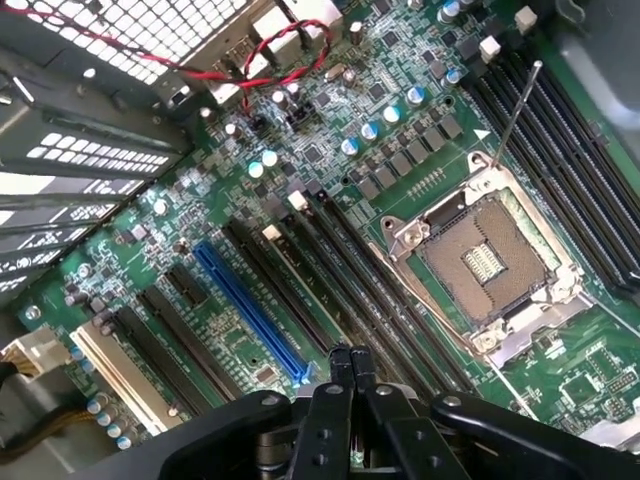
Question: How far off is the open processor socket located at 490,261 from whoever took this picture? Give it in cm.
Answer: 20.9 cm

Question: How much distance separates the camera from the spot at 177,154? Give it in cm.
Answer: 20.3 cm

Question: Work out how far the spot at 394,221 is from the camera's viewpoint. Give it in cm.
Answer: 20.8 cm

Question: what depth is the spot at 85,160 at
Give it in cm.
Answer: 14.2 cm

